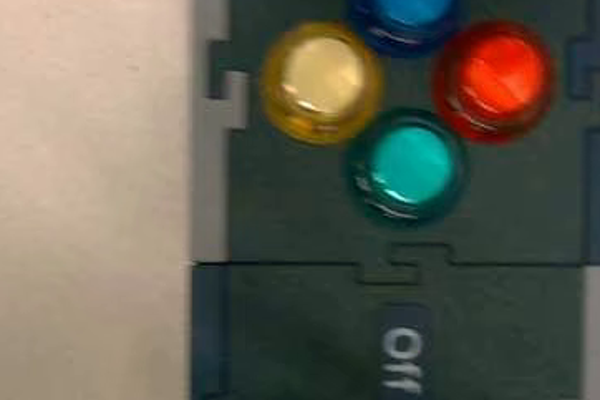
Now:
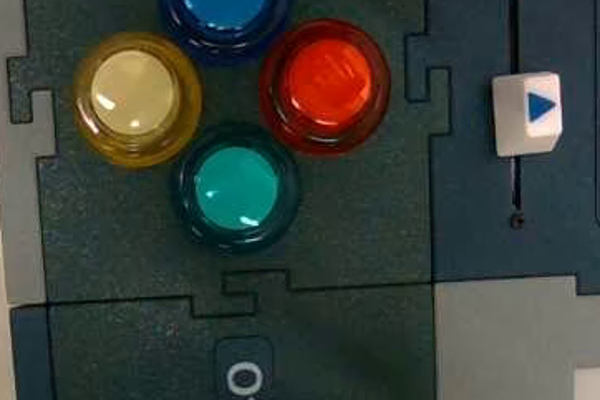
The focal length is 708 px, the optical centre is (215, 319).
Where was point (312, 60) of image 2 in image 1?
[483, 55]
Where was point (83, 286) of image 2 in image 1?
[261, 248]
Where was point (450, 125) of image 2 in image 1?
out of view
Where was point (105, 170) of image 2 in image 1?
[289, 144]
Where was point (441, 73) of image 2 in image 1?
out of view
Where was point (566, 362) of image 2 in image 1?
out of view
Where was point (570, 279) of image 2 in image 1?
out of view
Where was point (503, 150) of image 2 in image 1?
out of view
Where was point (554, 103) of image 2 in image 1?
out of view
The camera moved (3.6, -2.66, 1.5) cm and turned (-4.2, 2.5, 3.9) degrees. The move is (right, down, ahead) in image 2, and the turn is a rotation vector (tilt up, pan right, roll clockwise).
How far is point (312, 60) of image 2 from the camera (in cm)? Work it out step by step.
Same point in image 1: (483, 55)
Lens distortion: small
With the camera's turn undone = (483, 55) rotated by (4.2, -2.5, -3.9) degrees = (436, -18)
Disparity in x = 436 - 312 = 124 px
Pixels from centre = 436 - 215 = 221 px
Depth = (focal length * move right - pixels from centre * move ahead) / disparity = (708 * 3.6 - 221 * 1.5) / 124 = (2548.8 - 331.5) / 124 = 2217.3 / 124 = 17.9 cm
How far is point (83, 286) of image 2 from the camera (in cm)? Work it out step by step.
Same point in image 1: (261, 248)
Lens distortion: small
With the camera's turn undone = (261, 248) rotated by (4.2, -2.5, -3.9) degrees = (224, 193)
Disparity in x = 224 - 83 = 141 px
Pixels from centre = 224 - 215 = 9 px
Depth = (focal length * move right - pixels from centre * move ahead) / disparity = (708 * 3.6 - 9 * 1.5) / 141 = (2548.8 - 13.5) / 141 = 2535.3 / 141 = 18.0 cm
